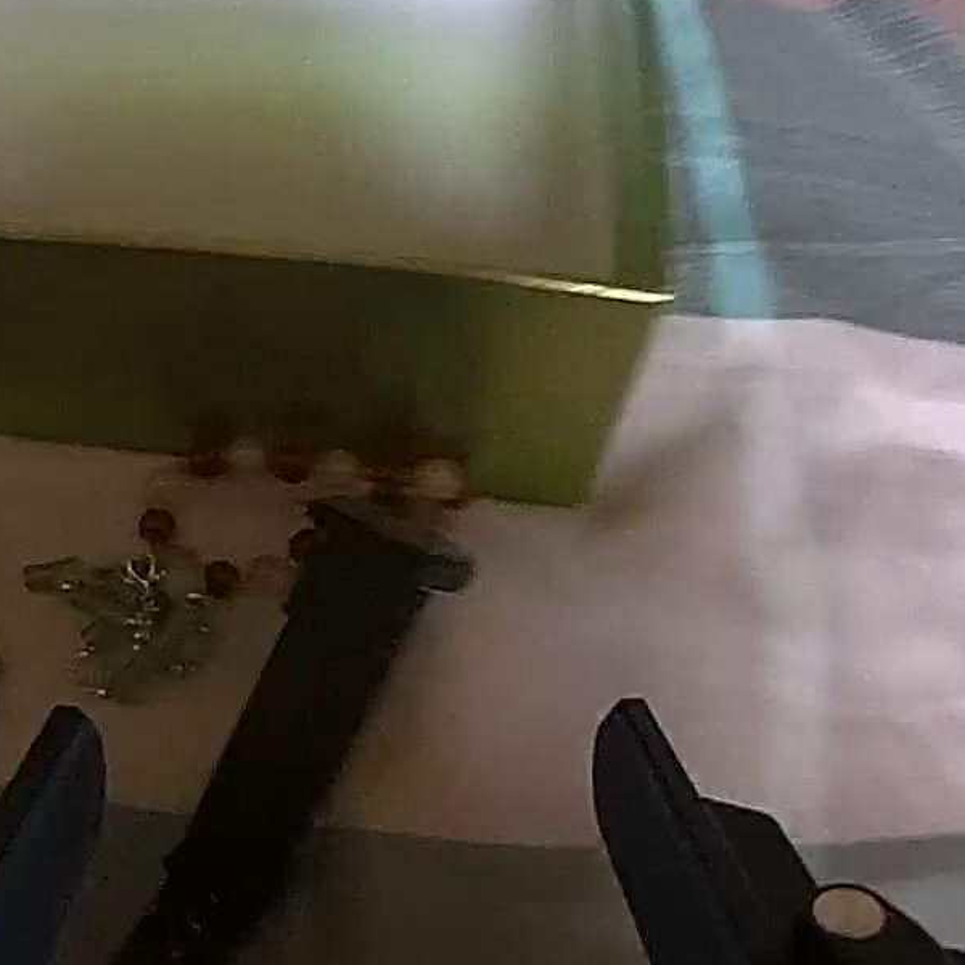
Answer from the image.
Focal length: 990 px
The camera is 19 centimetres above the bed.
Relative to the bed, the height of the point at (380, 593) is 2 centimetres.
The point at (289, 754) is 2 centimetres above the bed.
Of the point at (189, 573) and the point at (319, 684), the point at (189, 573) is lower.
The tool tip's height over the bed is 6 centimetres.
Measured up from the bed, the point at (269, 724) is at 2 centimetres.
